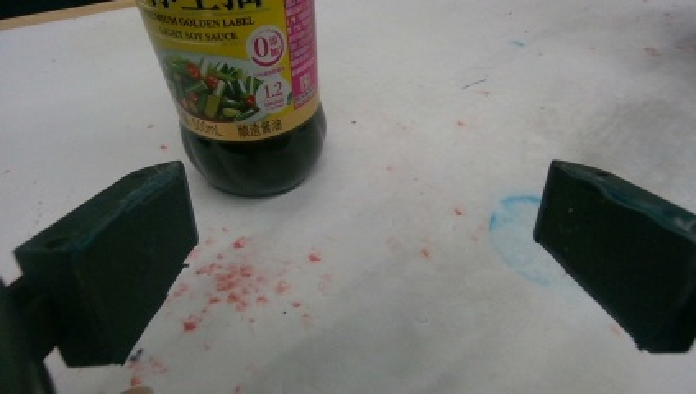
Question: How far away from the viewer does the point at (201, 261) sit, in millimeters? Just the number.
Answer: 181

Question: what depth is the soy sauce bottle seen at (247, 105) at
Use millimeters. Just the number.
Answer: 176

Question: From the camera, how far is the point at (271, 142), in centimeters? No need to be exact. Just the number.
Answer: 19

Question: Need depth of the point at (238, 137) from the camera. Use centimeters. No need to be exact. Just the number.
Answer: 19

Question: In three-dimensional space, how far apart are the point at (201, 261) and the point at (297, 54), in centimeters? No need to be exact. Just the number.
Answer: 11

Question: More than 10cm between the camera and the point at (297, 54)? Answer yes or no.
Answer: yes

